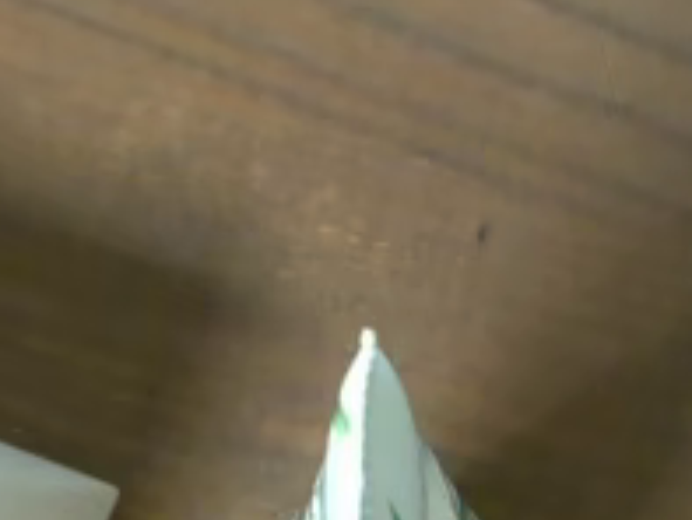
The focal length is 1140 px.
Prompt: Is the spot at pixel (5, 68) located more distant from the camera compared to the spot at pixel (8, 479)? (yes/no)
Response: Yes

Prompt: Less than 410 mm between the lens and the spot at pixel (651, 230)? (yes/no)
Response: Yes

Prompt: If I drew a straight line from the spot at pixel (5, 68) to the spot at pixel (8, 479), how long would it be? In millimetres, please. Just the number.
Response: 129

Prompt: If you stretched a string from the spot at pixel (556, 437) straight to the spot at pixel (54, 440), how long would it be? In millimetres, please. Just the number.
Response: 120

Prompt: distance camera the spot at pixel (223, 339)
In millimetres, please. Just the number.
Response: 276

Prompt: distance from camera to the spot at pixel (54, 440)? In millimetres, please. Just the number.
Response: 274

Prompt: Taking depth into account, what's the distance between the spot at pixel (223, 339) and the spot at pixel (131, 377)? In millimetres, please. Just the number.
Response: 24

